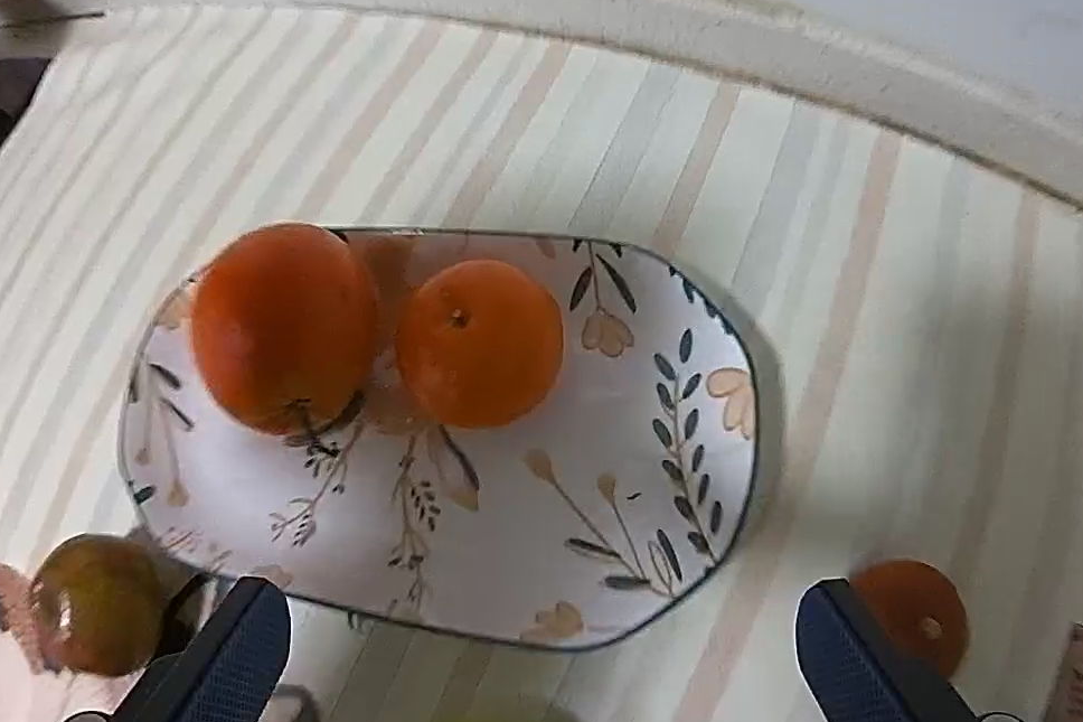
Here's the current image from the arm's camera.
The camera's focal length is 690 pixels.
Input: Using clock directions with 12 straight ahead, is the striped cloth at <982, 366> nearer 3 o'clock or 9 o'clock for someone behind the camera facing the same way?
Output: 3 o'clock
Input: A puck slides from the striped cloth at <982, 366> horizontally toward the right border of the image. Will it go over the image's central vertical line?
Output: No
